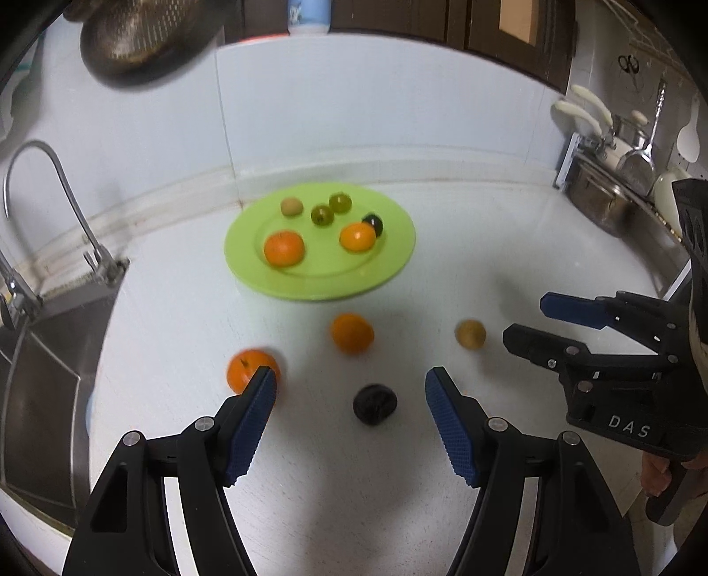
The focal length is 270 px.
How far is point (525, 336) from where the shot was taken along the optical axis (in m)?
0.122

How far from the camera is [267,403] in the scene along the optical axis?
10.2 cm

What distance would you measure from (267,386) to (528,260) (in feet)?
1.149

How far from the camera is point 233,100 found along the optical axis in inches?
10.32

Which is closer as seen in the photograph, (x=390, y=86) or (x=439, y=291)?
(x=439, y=291)

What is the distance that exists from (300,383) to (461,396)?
0.141 m

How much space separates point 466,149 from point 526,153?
0.574 feet

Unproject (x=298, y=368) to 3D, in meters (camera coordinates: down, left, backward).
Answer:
(0.054, 0.042, -0.210)

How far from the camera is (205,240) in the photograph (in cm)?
31.9

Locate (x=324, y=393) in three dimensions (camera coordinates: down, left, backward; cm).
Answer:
(7.0, 2.0, -19.7)

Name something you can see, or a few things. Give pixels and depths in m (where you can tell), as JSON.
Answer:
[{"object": "yellow-brown fruit", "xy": [470, 334], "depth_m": 0.210}, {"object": "tap", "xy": [75, 204]}, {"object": "lime-green plate", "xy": [390, 270], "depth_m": 0.258}, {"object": "steel sink", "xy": [40, 377]}, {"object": "dark fruit", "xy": [374, 403], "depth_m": 0.169}]

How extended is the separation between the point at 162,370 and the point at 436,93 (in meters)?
0.509

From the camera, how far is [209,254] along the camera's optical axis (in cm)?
30.0

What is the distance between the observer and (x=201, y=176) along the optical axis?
33.0cm

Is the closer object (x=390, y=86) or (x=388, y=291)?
(x=388, y=291)

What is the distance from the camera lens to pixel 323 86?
284 mm

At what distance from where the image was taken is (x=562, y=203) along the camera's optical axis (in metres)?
0.451

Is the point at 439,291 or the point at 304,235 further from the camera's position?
the point at 304,235
